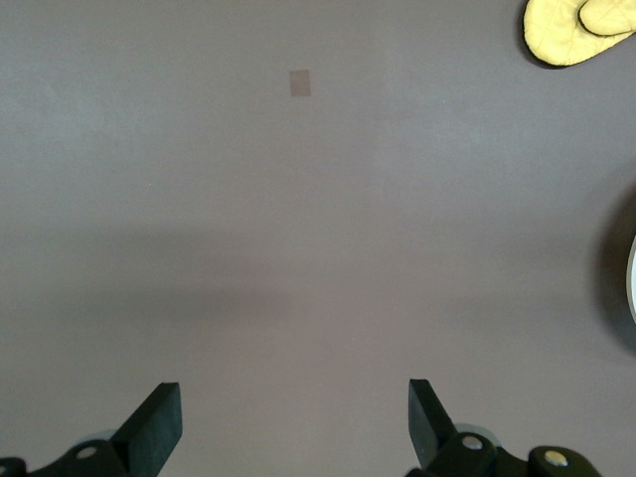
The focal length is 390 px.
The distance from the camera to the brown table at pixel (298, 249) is 19.2 inches.
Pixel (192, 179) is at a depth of 18.7 inches.
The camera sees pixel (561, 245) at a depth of 19.8 inches.
